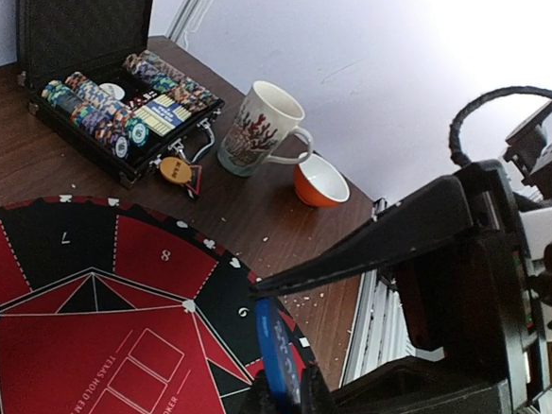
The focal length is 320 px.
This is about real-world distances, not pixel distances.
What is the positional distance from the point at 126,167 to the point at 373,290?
17.45 inches

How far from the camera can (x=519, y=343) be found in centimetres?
8.2

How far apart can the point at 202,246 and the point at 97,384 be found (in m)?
0.207

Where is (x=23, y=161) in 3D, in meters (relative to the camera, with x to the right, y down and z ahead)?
(-0.304, -0.058, 0.298)

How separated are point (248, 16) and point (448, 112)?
543mm

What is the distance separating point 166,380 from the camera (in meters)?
0.254

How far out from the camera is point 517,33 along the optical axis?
1.638 feet

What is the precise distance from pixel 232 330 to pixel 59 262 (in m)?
0.199

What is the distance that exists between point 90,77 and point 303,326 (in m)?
0.490

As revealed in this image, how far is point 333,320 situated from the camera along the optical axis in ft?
1.412

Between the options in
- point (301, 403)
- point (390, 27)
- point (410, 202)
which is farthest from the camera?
point (390, 27)

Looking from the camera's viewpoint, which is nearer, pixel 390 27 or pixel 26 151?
pixel 26 151

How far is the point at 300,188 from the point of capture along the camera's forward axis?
21.77 inches

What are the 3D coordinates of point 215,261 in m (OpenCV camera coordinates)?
(-0.074, 0.066, 0.382)

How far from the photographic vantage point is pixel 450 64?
0.599 metres

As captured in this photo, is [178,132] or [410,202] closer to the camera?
[410,202]

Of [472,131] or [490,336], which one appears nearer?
[490,336]

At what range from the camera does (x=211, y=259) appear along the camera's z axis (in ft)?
1.242

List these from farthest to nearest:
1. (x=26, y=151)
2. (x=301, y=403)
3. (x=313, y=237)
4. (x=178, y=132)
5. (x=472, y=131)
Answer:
(x=472, y=131) > (x=313, y=237) > (x=178, y=132) > (x=26, y=151) > (x=301, y=403)

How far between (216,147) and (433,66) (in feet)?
1.681

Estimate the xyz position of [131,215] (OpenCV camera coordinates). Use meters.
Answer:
(-0.170, 0.010, 0.350)

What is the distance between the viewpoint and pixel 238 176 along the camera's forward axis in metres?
0.520

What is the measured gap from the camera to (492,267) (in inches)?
3.48
